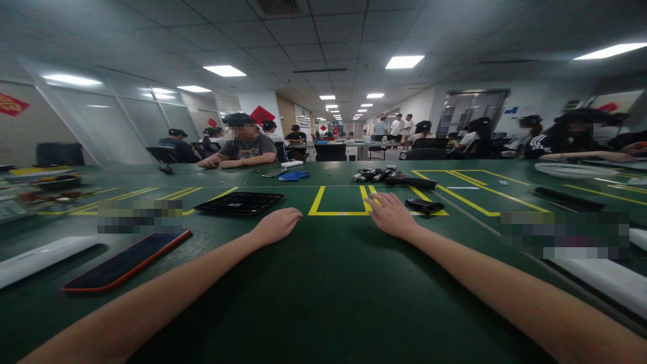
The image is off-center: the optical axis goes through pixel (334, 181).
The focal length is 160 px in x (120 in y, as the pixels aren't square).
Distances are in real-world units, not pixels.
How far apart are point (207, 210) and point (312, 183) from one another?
40.4 centimetres

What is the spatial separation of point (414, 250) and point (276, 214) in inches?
12.37

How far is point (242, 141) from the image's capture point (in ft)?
4.80

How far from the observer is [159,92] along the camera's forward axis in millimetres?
4773

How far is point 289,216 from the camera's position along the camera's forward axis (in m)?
0.38

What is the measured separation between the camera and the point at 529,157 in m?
1.59

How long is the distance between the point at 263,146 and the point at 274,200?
107.8 cm

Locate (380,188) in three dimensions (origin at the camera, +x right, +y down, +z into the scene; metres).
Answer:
(0.194, 0.042, 0.666)

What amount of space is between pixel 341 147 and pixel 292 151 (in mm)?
1394

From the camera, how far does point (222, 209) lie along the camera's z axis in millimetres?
502

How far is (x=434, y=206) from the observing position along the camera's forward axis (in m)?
0.45

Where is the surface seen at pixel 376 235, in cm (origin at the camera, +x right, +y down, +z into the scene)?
(9.5, 16.7, 36.5)

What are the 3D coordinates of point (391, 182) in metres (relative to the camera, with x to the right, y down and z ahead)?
(0.250, 0.006, 0.689)

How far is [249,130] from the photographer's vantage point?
1.30 meters

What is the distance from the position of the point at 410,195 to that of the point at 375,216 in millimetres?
281

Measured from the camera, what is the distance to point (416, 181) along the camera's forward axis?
0.64 meters

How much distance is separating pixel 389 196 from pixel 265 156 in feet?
3.86

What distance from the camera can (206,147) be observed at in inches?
110.69
